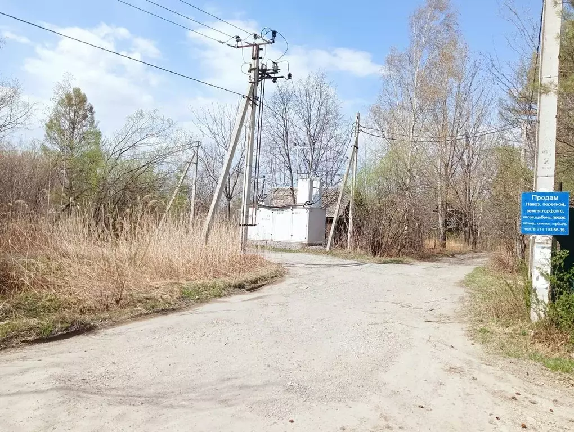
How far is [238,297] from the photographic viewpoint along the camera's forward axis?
9047 millimetres

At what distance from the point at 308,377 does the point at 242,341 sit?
59.0 inches

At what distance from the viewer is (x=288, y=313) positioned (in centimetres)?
762

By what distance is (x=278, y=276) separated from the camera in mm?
12094

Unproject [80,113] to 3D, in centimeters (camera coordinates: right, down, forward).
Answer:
(-1281, -638, 2730)

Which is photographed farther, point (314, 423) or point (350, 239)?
point (350, 239)

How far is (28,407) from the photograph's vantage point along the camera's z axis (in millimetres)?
3465

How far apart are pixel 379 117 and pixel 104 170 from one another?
61.3ft

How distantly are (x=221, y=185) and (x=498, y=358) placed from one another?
907cm

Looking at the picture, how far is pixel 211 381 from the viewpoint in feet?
14.0

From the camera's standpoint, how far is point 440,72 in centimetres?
2773

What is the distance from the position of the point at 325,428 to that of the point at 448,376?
1980mm

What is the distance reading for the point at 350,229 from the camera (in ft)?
70.8

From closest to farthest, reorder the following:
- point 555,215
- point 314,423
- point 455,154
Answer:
point 314,423
point 555,215
point 455,154

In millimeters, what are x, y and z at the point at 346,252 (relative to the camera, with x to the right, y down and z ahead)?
(2848, 1741, 21078)

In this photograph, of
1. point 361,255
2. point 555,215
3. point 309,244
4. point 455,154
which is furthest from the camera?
point 455,154

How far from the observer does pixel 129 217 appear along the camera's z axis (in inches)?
374

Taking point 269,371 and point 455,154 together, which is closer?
point 269,371

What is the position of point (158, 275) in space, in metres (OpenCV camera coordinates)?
(-2.77, 1.29, 9.49)

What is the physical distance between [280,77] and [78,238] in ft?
27.9

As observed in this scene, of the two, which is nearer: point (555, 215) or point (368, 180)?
point (555, 215)

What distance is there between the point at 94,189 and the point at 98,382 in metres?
16.7

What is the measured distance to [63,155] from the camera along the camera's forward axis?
22.1 meters
